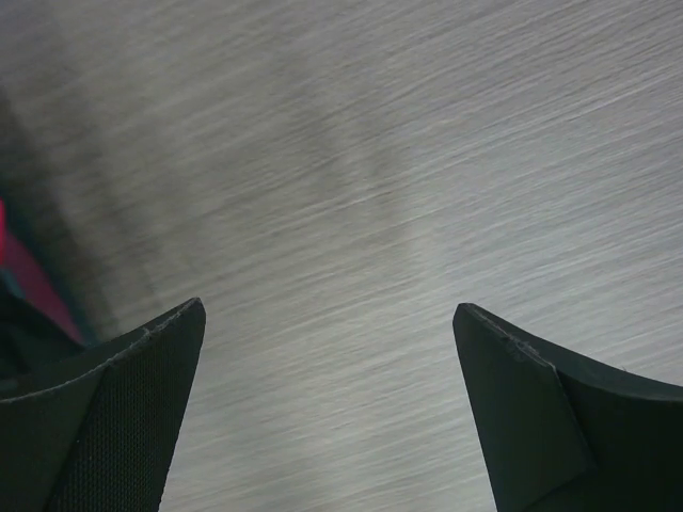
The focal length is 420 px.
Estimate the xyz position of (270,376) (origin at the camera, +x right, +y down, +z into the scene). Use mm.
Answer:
(-52, 85, 301)

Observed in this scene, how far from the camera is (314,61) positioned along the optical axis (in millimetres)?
256

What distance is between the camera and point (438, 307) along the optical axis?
0.940ft

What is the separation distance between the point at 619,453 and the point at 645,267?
0.868 feet

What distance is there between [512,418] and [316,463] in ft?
0.817

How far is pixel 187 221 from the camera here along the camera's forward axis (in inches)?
11.00

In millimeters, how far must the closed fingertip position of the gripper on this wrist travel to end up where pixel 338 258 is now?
134

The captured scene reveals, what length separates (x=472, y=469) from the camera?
313 mm

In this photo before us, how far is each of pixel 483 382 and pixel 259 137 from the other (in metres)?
0.206

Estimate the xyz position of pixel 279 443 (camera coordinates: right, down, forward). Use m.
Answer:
(-0.048, 0.139, 0.313)

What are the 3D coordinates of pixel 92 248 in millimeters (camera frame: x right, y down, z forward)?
(-172, -7, 285)

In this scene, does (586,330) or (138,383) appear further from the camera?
(586,330)

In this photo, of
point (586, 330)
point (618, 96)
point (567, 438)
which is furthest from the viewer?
point (586, 330)

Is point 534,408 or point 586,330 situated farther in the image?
point 586,330

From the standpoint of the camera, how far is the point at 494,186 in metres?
0.269

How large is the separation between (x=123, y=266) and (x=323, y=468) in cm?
20.9

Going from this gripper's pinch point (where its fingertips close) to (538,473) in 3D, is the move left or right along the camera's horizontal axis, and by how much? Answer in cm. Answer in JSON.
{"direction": "right", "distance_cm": 4.6}

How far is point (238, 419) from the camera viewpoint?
31.0 cm

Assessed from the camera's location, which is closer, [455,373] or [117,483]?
[117,483]

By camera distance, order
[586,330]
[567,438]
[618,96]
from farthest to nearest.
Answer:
[586,330]
[618,96]
[567,438]

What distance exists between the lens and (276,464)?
1.039ft

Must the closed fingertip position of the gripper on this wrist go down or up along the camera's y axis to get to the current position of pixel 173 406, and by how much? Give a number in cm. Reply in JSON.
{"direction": "down", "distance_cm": 2.5}

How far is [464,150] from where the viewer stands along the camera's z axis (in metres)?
0.265

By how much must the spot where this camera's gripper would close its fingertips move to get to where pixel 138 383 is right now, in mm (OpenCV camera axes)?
(-45, 12, -50)

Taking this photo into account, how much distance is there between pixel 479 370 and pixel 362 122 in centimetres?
18.4

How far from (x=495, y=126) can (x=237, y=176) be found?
16.7 centimetres

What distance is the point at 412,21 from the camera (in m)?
0.250
